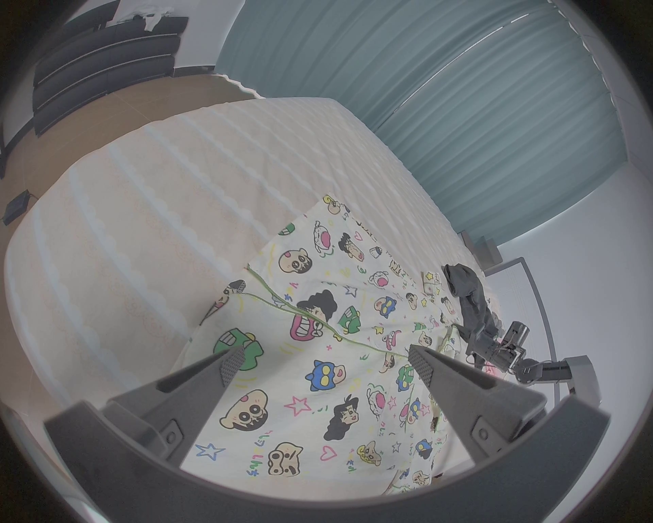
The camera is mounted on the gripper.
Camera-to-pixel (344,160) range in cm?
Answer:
About 49.3 cm
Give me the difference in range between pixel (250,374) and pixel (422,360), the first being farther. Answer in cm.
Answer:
About 6.8 cm
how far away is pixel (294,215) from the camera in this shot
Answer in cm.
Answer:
About 28.2 cm
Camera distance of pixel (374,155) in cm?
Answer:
About 72.1 cm
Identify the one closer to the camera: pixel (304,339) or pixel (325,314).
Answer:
Pixel (304,339)
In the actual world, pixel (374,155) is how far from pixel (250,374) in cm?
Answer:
About 88.0 cm
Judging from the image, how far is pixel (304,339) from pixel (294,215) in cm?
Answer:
About 18.9 cm
